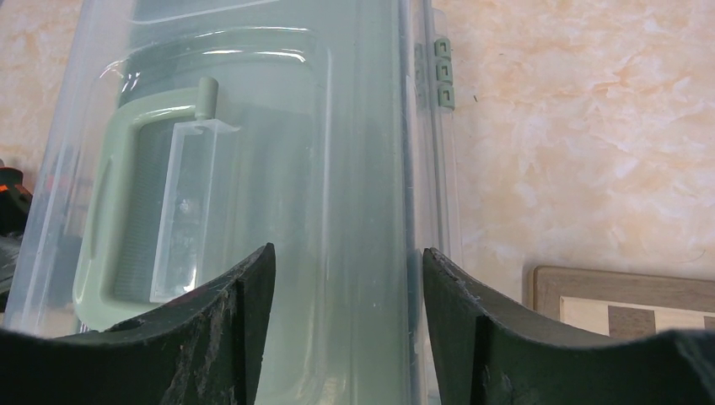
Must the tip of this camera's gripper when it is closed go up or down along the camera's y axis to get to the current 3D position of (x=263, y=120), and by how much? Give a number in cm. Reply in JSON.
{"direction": "up", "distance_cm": 6.3}

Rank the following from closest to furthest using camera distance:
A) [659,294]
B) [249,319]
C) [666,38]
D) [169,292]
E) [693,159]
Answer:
[249,319]
[169,292]
[659,294]
[693,159]
[666,38]

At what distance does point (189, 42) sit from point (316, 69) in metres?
0.078

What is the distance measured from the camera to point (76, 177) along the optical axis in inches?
7.34

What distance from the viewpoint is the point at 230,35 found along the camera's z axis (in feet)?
0.645

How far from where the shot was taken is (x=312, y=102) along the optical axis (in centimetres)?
17.9

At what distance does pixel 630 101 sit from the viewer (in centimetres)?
33.5

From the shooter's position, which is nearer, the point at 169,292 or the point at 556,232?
the point at 169,292

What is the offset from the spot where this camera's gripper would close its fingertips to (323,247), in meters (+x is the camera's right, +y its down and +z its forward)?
(-0.011, -0.002, 0.012)

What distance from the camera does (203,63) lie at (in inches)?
7.75

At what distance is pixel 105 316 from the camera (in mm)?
156

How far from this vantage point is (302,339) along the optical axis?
15.8 centimetres

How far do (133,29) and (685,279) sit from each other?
0.415 m

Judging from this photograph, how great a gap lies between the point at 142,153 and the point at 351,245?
11.5 cm

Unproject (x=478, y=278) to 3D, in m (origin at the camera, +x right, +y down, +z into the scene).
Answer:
(0.108, 0.065, 0.326)

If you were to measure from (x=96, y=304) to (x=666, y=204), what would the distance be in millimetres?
410

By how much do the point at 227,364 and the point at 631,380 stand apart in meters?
0.084

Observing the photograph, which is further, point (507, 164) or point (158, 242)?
point (507, 164)

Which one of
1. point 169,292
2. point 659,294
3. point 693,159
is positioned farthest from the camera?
point 693,159

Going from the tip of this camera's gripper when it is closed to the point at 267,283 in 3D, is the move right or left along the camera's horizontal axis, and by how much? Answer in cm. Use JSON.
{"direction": "left", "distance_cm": 2.9}

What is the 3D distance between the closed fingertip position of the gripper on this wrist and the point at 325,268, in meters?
0.016

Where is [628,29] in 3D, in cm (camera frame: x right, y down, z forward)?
(26.5, -17.1, 35.3)

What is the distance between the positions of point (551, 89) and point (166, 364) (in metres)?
0.394

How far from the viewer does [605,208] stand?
1.040 ft

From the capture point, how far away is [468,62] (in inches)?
15.02

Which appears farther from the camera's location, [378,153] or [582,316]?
[582,316]

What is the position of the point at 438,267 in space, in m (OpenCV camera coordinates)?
(0.027, 0.021, 0.120)
